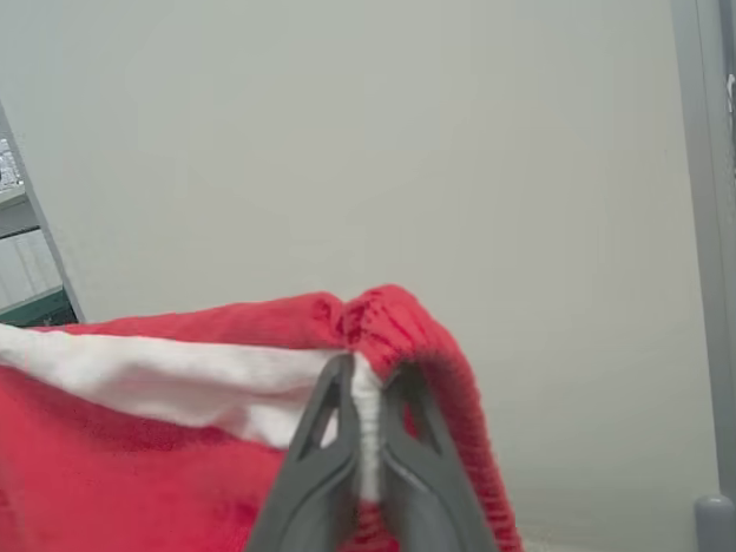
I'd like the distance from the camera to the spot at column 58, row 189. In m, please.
Depth: 0.978m.
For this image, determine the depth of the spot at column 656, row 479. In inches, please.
I'd say 23.8in.
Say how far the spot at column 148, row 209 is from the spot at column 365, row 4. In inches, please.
Approximately 17.8in.
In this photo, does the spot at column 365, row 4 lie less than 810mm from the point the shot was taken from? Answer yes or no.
yes
